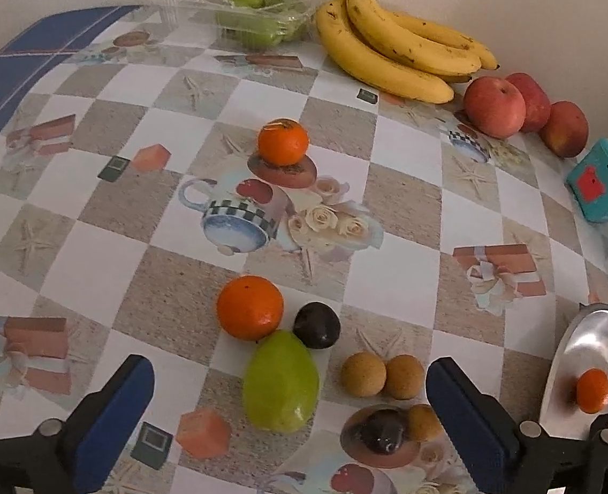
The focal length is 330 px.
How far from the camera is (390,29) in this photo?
275mm

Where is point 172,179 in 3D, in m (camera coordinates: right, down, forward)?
(-0.098, -0.051, 0.230)

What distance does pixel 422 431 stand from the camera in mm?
159

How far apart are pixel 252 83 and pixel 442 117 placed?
20.2 centimetres

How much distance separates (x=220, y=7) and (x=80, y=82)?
17.1cm

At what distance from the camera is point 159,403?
0.524 feet

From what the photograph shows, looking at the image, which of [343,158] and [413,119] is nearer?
[343,158]

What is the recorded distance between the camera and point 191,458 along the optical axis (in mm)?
148

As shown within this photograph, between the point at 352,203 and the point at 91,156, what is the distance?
0.221 m

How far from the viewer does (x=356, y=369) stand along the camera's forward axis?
170 millimetres

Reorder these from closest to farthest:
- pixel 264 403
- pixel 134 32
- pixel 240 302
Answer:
pixel 264 403
pixel 240 302
pixel 134 32

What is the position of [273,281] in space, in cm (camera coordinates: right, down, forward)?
(-1.9, 2.2, 20.7)

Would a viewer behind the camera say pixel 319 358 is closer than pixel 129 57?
Yes

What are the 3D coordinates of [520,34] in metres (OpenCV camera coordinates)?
(0.300, -0.294, 0.307)

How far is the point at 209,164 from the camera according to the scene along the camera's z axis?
24.0cm

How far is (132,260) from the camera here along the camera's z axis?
197 millimetres

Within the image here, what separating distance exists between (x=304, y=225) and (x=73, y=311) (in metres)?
0.170

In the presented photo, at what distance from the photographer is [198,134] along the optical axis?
252 millimetres

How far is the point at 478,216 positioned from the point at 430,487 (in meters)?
0.218

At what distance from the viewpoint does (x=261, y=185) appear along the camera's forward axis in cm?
23.9

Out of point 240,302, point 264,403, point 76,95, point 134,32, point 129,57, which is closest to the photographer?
point 264,403

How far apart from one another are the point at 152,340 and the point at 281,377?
0.278 feet
